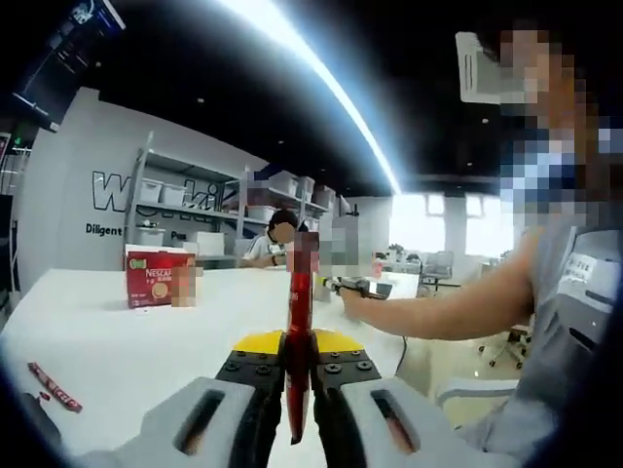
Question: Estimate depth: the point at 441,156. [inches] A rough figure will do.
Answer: 122 inches.

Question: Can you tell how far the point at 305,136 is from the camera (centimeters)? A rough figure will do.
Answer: 311 centimeters.

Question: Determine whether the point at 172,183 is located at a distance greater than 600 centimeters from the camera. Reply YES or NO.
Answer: NO.

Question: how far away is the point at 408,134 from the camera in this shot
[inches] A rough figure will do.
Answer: 105 inches.

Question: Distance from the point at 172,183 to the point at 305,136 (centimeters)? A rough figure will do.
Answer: 219 centimeters.

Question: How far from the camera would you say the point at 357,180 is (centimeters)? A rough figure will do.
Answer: 502 centimeters.

